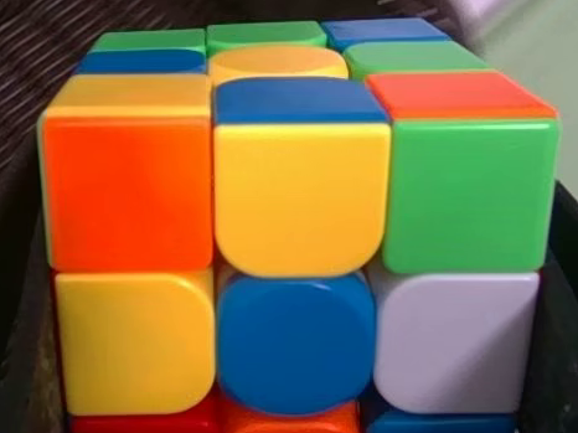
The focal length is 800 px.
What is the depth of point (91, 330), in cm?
10.1
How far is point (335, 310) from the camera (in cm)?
10.0
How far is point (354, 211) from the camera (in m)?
0.096
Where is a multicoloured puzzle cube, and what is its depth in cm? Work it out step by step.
Location: (297, 165)
Edge pixels: (55, 280), (536, 270)
Size in the image = √((536 - 55)² + (280 - 270)²) = 481 px
Physical size ≈ 5.9 cm
Depth = focal length · physical size / size in the image = 800 · 5.9 / 481 = 9.8 cm
